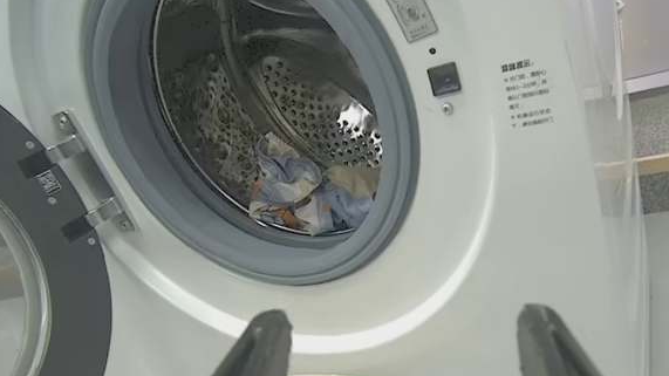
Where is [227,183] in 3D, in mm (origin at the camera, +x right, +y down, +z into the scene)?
(-125, -3, 705)

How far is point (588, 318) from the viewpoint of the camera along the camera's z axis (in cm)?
46.0

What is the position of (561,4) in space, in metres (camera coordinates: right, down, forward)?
(0.147, -0.119, 0.371)

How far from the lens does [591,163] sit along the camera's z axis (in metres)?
0.406

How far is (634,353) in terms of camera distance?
50.9 cm

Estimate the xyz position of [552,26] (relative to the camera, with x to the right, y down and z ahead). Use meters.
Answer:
(0.143, -0.106, 0.376)

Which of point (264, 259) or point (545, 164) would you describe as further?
point (264, 259)

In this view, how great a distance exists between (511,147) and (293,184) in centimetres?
32.2

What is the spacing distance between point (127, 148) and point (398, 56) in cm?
31.3

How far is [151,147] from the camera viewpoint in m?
0.643

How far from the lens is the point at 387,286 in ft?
1.863

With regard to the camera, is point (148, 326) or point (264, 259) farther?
point (148, 326)

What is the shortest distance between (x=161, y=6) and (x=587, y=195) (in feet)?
1.464

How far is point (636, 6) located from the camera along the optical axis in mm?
1218

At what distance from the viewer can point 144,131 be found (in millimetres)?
636

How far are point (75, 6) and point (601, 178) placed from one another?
1.594 feet

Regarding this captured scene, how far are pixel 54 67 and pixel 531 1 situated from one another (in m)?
0.463

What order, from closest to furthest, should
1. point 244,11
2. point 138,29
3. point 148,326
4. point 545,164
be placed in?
point 545,164, point 138,29, point 148,326, point 244,11

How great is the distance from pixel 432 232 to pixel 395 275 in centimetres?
7.0

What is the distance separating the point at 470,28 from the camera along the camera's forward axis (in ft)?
1.316

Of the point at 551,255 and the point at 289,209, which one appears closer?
the point at 551,255

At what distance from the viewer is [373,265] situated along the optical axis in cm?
56.7

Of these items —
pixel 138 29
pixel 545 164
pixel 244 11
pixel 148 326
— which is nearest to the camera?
pixel 545 164
